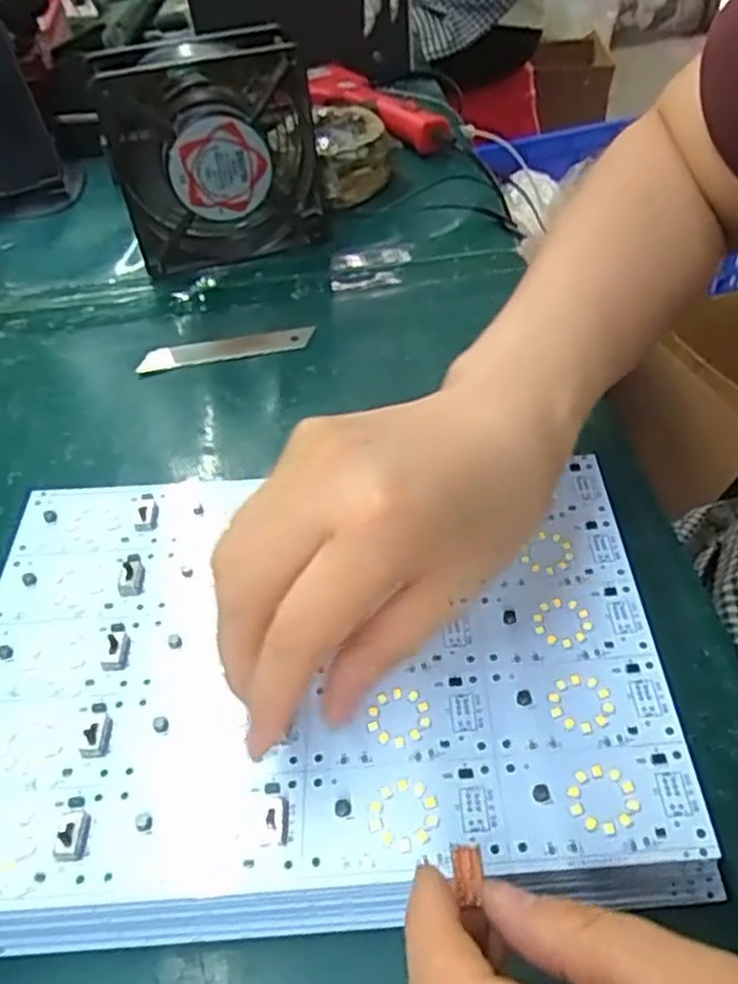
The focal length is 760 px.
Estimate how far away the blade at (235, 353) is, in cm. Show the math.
Endpoints: (138, 364), (312, 334)
Real size ~ 10.2 cm
Apparent size = sqrt((312 - 138)**2 + (364 - 334)**2) = 177 px
Distance from the camera = focal length * real size / apparent size = 760 * 10.2 / 177 = 43.8 cm
